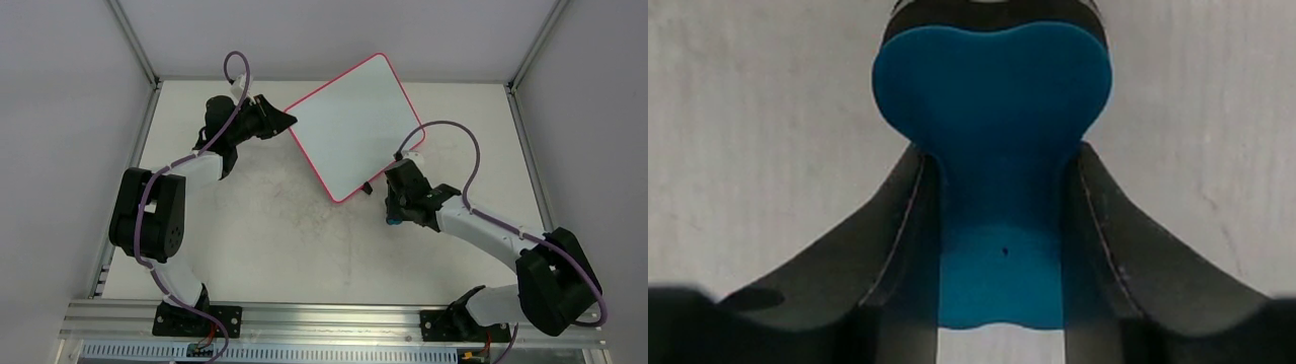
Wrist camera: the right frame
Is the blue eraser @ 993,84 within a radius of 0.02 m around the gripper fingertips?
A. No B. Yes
A

